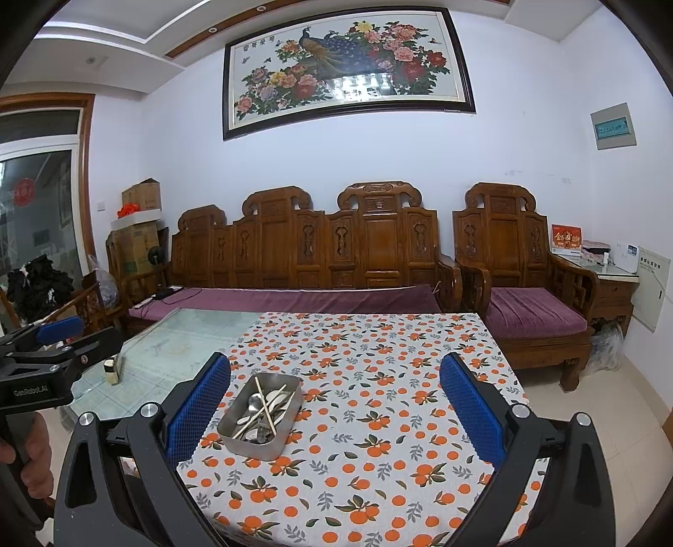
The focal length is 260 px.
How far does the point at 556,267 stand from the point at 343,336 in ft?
4.613

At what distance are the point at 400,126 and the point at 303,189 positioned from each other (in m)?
0.772

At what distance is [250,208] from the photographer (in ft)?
5.709

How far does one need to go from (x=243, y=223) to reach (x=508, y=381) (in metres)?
1.809

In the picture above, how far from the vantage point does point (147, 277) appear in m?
1.697

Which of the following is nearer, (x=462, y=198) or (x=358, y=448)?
(x=358, y=448)

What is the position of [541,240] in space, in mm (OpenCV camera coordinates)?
(1342, -286, 1277)

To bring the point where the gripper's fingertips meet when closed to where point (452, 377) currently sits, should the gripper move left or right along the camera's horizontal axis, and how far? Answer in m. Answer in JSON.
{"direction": "right", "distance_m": 0.051}

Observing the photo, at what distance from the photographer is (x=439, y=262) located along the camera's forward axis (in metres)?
1.254

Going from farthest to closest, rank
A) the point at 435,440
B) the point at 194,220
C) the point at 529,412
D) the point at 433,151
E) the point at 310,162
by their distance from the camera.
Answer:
the point at 194,220 → the point at 310,162 → the point at 433,151 → the point at 435,440 → the point at 529,412

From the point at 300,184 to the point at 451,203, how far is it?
99.3cm

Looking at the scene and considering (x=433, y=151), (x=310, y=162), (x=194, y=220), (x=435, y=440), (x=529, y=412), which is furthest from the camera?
(x=194, y=220)

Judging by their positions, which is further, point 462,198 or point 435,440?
point 462,198

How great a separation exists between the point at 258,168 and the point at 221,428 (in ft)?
5.628

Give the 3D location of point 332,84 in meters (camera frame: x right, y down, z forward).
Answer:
(-0.020, -1.348, 1.372)

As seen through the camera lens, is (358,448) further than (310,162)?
No

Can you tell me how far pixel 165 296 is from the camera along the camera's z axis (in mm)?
1690

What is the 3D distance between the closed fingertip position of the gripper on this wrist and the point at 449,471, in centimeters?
39.2

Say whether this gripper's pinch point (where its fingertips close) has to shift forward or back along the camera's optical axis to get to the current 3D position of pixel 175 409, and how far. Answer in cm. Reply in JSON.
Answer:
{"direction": "back", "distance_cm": 5.9}

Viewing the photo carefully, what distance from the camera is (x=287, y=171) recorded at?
1638 millimetres

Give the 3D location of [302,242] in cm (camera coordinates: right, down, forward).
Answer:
(-21.5, -26.7, 167.4)

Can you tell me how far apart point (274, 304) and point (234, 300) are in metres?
0.321

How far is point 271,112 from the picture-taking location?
1517 millimetres

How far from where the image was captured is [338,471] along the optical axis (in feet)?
1.185

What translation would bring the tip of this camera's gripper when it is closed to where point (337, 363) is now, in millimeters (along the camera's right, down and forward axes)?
(6, 180, 553)

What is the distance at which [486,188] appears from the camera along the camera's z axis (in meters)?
1.340

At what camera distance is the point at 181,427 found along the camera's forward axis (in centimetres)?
6.7
